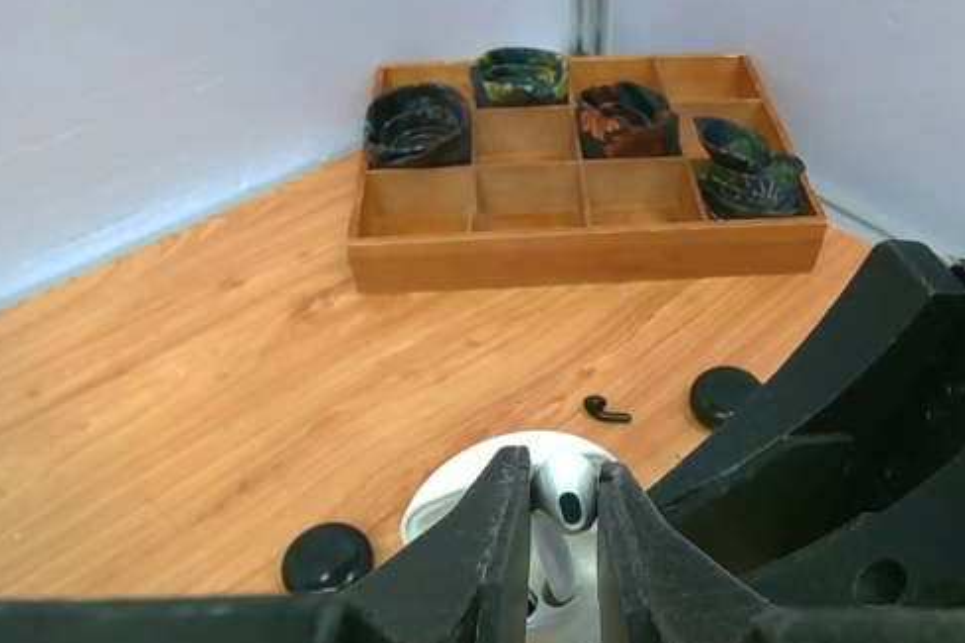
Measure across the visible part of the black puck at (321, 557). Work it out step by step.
Physical size ≈ 4.7 cm
Edges: (283, 557), (372, 557)
Apparent size = 372 - 283 = 89 px
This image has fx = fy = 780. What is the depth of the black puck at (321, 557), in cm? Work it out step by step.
Depth = focal length * physical size / apparent size = 780 * 4.7 / 89 = 41.2 cm
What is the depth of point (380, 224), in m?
0.604
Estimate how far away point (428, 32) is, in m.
0.725
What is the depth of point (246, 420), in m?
0.498
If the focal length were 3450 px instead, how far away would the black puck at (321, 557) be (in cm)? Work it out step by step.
Depth = focal length * physical size / apparent size = 3450 * 4.7 / 89 = 182.2 cm
